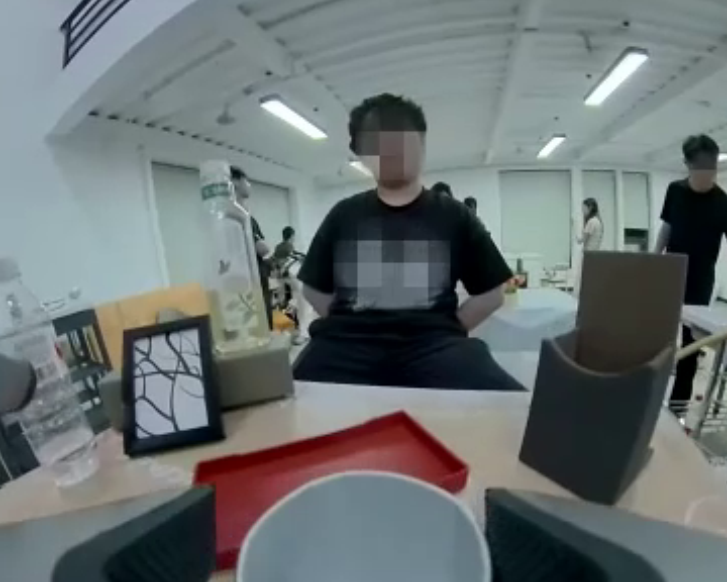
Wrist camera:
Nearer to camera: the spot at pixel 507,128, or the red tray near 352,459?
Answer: the red tray near 352,459
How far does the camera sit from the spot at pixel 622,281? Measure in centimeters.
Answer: around 18.3 centimeters
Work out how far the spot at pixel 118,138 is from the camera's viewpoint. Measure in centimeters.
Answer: around 248.3 centimeters
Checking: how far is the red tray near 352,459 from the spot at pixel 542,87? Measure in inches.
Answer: around 173.2 inches
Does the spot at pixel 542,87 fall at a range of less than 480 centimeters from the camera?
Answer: yes
